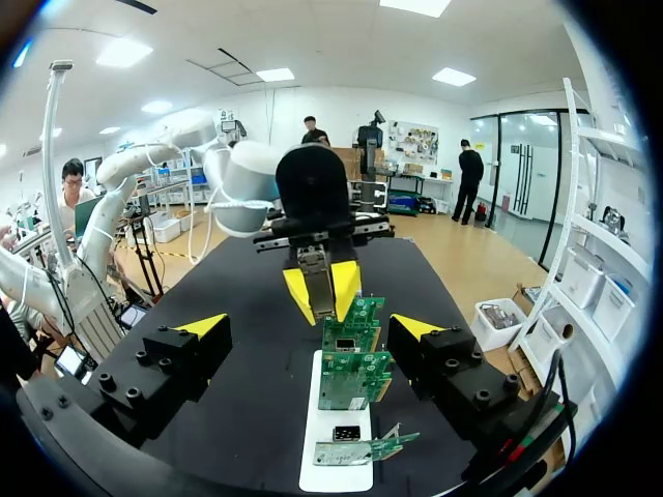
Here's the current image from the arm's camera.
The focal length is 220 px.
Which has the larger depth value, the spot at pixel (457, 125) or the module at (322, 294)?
spot at pixel (457, 125)
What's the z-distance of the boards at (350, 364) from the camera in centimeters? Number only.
16.1
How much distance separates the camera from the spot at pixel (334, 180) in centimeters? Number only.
20.1
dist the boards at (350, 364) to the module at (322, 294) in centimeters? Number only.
8.5
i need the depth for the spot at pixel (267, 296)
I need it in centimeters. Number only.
45.7
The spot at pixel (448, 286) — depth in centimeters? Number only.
173.7
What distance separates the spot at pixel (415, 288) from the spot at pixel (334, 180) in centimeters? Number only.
39.2
